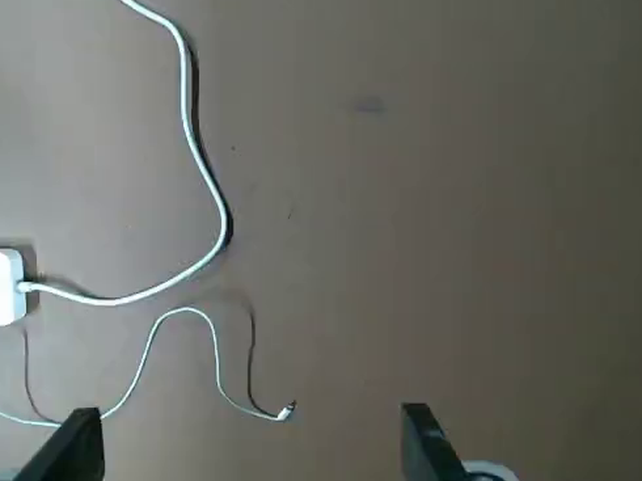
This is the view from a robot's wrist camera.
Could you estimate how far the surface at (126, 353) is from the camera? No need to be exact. 605 millimetres.
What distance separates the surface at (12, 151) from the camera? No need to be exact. 567 millimetres.
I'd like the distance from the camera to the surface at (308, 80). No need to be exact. 572 millimetres.
